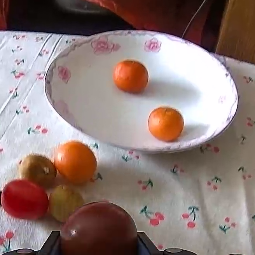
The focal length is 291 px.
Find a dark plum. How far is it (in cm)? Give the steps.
Pixel: (99, 239)
Edges: (60, 240), (137, 240)
Apparent size = 137 - 60 = 77 px
Physical size ≈ 3.4 cm
Distance = focal length * physical size / apparent size = 291 * 3.4 / 77 = 12.8 cm
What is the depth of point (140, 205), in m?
0.217
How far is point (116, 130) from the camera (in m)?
0.254
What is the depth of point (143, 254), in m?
0.115
